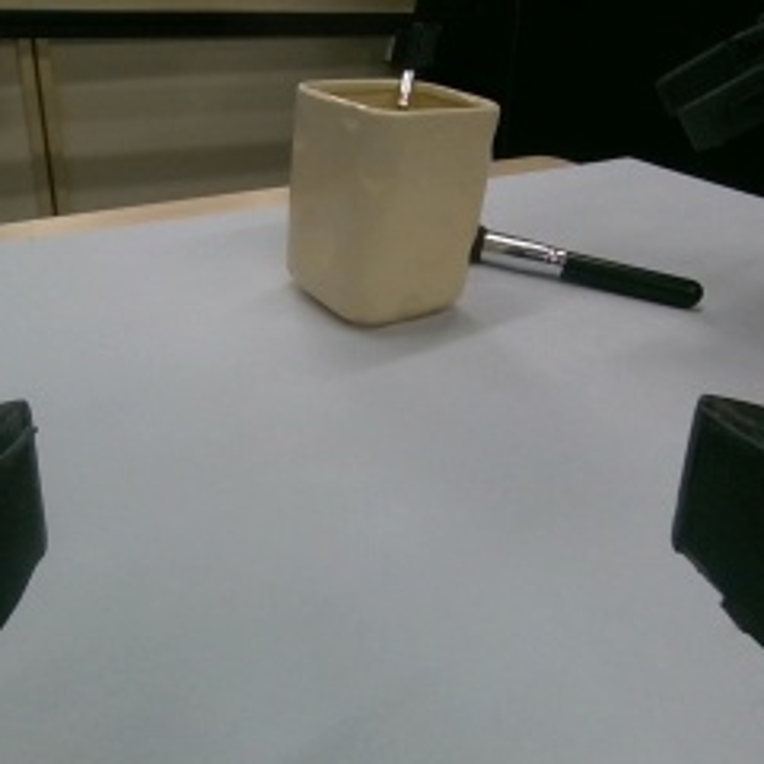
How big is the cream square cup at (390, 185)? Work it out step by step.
Real size ≈ 10.3 cm
Endpoints: (378, 322), (397, 106)
Size in pixels = √((397 − 378)² + (322 − 106)²) = 217 px
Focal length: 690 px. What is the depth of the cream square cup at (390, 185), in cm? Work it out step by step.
Distance = focal length × real size / size in pixels = 690 × 10.3 / 217 = 32.8 cm
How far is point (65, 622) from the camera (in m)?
0.199
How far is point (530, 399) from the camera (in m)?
0.312
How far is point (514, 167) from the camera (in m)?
0.739
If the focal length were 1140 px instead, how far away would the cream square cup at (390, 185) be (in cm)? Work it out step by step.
Distance = focal length × real size / size in pixels = 1140 × 10.3 / 217 = 54.1 cm
